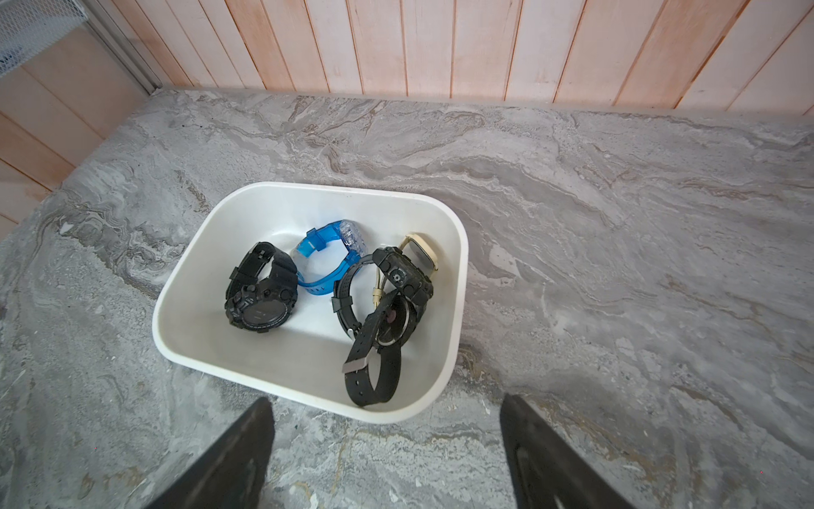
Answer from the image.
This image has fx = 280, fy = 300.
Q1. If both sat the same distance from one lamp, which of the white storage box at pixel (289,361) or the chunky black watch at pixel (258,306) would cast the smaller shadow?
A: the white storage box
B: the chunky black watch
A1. B

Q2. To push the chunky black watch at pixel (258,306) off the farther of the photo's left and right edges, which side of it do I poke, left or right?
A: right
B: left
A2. B

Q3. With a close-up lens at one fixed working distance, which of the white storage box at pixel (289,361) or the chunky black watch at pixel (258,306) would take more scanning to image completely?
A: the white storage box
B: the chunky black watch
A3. A

